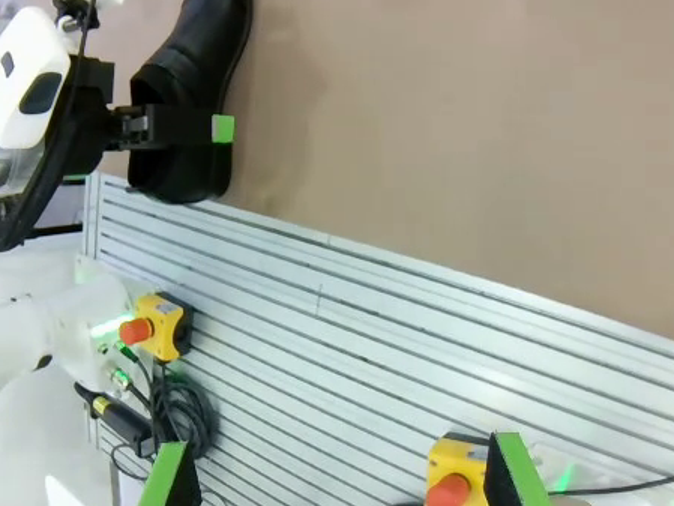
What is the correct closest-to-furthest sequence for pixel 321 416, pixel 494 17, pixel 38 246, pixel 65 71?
pixel 65 71 → pixel 494 17 → pixel 321 416 → pixel 38 246

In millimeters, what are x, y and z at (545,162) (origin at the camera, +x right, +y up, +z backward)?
(151, 67, -374)

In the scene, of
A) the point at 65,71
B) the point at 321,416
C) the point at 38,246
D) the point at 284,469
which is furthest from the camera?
the point at 38,246

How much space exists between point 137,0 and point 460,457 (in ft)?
2.10

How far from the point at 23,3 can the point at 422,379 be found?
85.5 centimetres

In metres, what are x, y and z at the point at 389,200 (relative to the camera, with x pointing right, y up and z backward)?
(0.043, 0.043, -0.446)

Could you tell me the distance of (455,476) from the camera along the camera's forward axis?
0.52 m

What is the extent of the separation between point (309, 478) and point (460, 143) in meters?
0.52

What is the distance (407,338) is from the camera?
0.61 metres

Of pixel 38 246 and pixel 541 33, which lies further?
pixel 38 246

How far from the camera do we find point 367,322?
0.64 m

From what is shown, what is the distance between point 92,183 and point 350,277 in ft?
1.80

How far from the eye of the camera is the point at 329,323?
0.67 metres

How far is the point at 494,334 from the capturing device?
552 mm

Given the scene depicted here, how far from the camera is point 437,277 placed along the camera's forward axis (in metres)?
0.58

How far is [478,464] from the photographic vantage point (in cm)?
51.7

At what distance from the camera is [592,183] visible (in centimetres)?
35.7

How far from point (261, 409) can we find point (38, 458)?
101.1 centimetres

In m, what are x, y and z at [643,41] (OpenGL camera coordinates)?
(0.213, 0.152, -0.322)

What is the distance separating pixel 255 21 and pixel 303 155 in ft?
0.48

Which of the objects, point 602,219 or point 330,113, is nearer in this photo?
point 602,219

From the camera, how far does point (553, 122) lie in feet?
1.20

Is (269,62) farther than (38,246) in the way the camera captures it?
No
